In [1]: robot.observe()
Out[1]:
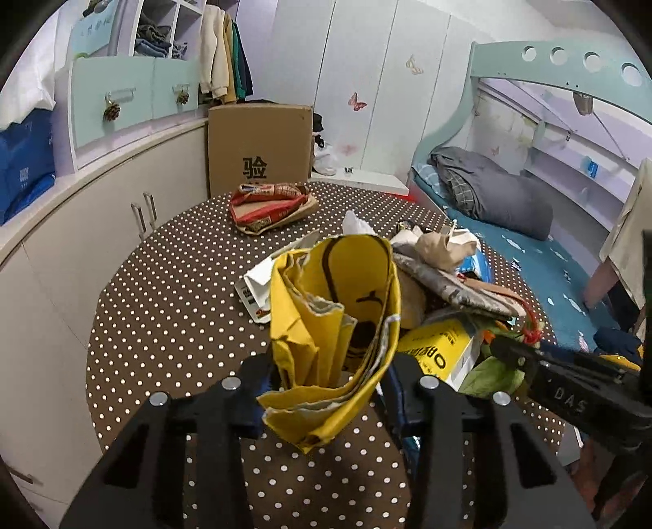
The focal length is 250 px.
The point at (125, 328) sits 16.6cm from the camera.
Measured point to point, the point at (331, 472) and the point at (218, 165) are 111.7cm apart.
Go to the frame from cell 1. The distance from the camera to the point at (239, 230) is 30.7cm.
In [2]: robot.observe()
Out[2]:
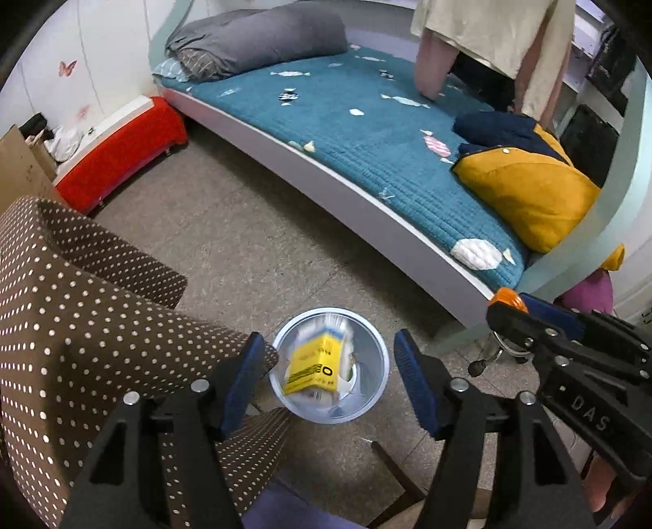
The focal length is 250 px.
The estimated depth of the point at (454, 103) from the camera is 77.5cm.
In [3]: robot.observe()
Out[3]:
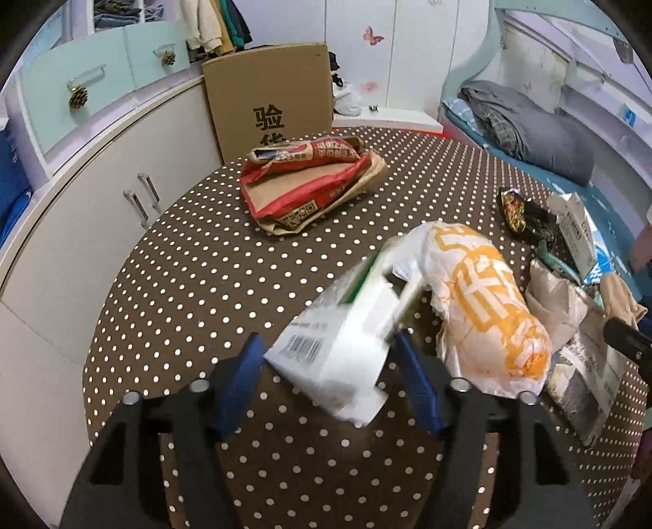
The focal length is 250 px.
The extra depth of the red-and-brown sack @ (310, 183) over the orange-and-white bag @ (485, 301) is 6.3cm.
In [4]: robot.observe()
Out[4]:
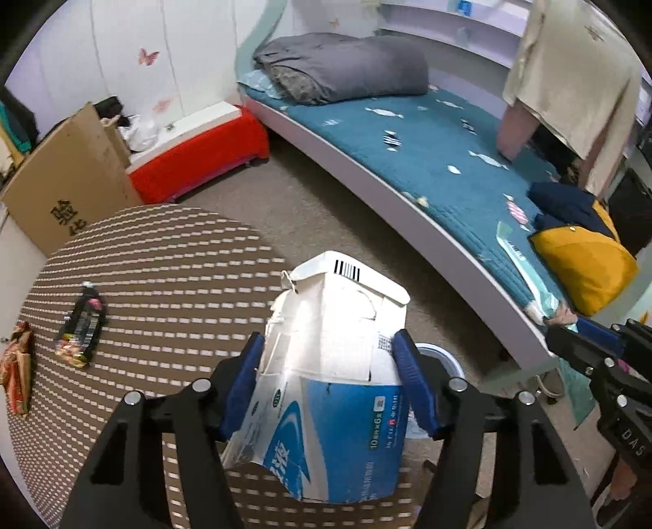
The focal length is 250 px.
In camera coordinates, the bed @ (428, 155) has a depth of 75.1cm.
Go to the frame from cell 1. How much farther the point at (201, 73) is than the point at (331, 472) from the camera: 62.1cm.
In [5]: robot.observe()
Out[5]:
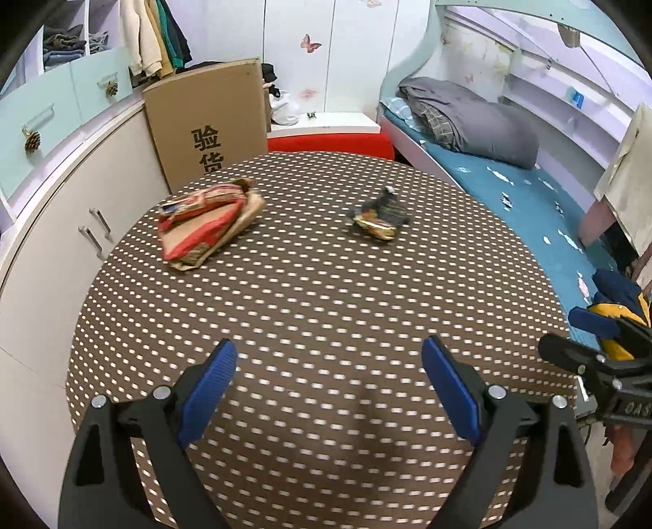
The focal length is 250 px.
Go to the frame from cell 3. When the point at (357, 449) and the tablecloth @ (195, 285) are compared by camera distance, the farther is the tablecloth @ (195, 285).
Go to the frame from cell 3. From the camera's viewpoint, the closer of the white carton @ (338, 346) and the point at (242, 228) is the white carton @ (338, 346).
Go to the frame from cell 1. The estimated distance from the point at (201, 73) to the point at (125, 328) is 115.7cm.
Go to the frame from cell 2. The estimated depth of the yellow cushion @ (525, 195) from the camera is 35.0cm.
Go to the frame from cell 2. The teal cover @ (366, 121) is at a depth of 60.4cm.
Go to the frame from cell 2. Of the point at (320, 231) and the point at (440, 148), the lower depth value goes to the point at (440, 148).
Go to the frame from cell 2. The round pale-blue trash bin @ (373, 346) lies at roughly 53.5cm from the camera.
